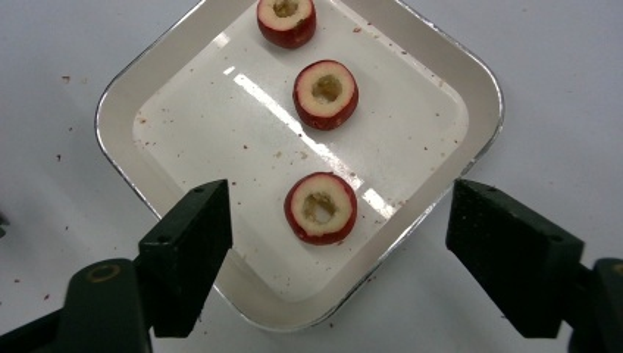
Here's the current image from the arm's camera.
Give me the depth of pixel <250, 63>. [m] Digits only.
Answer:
0.17
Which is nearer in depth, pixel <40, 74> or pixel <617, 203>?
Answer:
pixel <617, 203>
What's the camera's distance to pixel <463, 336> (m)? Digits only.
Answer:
0.13
